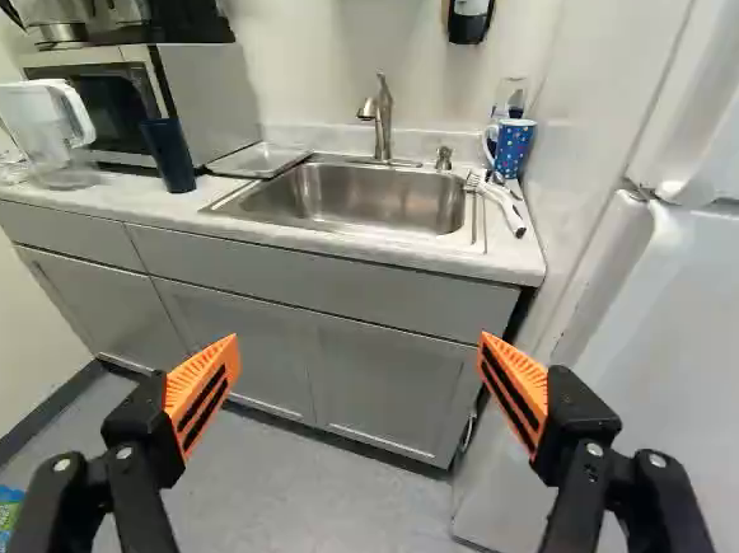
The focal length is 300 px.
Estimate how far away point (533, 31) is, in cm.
75.8
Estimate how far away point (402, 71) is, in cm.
90.0
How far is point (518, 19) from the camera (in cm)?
75.6
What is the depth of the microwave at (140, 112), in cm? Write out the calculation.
True span ≈ 30.4 cm
Endpoints: (138, 44), (142, 165)
Span in pixels = √((142 − 138)² + (165 − 44)²) = 121 px
Distance from the camera = focal length × true span / span in pixels = 300 × 30.4 / 121 = 75.4 cm
